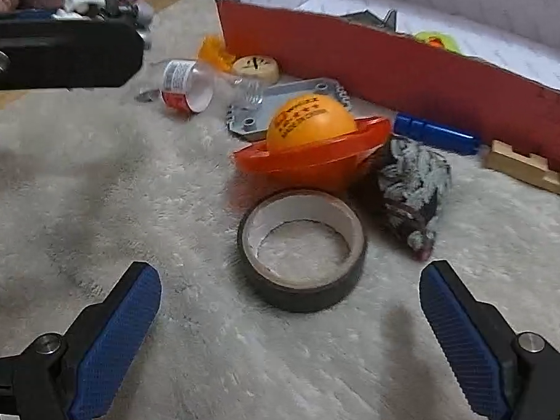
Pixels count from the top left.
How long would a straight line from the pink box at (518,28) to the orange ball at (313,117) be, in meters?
around 0.253 m

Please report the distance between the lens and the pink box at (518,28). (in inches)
around 10.9 in

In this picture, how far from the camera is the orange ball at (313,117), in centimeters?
around 14.8 cm

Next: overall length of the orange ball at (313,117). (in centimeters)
around 3.3 cm

